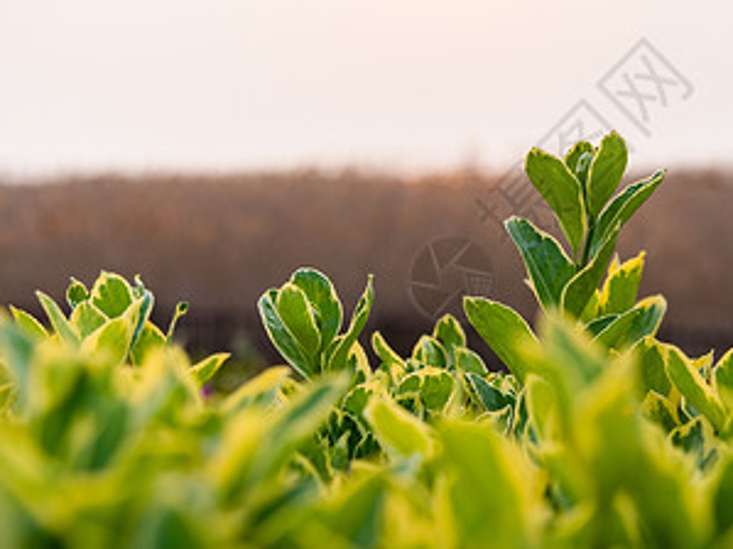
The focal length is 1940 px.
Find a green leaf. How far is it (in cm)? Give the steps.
Position in the image: (560, 194)
Edge pixels: (535, 150), (579, 258)
Span in the image = sqrt((579 - 535)**2 + (258 - 150)**2) = 117 px
Real span ~ 4.6 cm
Depth = focal length * real span / span in the image = 1940 * 4.6 / 117 = 76.3 cm
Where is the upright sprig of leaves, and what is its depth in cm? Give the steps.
Position in the image: (584, 258)
Edge pixels: (523, 378), (614, 133)
Span in the image = sqrt((614 - 523)**2 + (378 - 133)**2) = 261 px
Real span ~ 10.4 cm
Depth = focal length * real span / span in the image = 1940 * 10.4 / 261 = 77.3 cm
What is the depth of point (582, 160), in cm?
77.0
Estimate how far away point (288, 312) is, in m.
0.80
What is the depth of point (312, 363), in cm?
80.5
